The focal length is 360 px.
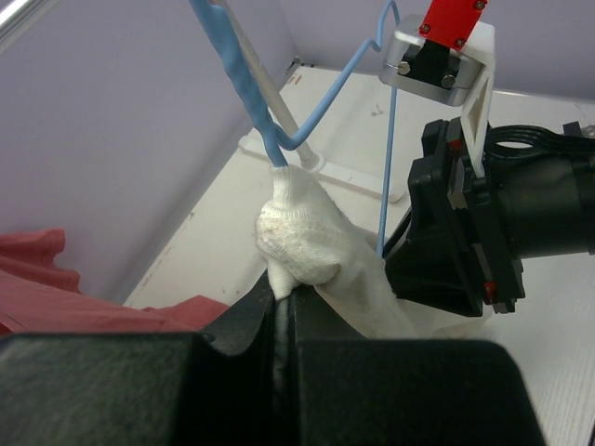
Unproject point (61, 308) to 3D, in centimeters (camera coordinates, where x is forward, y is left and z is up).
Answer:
(41.1, 27.7, -9.4)

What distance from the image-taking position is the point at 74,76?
53.2 centimetres

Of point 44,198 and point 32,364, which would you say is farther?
point 44,198

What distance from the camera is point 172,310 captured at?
23.84 inches

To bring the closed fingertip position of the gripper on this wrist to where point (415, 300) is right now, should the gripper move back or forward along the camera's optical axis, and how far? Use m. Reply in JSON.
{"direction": "forward", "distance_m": 0.089}

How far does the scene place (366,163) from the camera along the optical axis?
26.35 inches

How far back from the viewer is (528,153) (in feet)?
0.58

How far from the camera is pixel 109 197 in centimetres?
63.5

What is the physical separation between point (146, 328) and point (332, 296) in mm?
429

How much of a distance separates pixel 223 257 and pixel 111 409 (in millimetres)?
646

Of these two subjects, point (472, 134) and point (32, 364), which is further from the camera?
point (472, 134)

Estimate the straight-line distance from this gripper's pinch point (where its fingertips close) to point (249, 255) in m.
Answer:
0.51

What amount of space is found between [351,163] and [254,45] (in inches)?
14.49

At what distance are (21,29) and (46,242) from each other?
36.3cm

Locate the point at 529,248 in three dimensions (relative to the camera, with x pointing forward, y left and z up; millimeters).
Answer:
(174, -110, -11)

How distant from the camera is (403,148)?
0.66 meters

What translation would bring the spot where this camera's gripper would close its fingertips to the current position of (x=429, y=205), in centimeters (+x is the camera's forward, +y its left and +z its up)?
(2.8, -7.0, 3.4)

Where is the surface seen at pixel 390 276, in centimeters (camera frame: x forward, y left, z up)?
(23.5, -5.6, -3.3)

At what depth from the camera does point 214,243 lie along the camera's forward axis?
2.261 ft

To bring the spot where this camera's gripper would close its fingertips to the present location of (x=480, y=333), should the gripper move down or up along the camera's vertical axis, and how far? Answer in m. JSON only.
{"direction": "down", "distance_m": 0.116}

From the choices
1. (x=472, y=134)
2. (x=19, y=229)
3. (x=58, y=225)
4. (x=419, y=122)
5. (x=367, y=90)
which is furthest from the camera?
(x=367, y=90)

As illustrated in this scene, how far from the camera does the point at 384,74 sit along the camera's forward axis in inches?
6.31

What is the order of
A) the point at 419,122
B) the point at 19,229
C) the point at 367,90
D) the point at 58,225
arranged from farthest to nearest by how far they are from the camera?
1. the point at 367,90
2. the point at 419,122
3. the point at 58,225
4. the point at 19,229

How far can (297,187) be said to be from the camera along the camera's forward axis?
0.357ft

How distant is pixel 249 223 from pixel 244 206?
44 mm

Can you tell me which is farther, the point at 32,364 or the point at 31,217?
the point at 31,217

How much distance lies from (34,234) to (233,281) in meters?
0.31
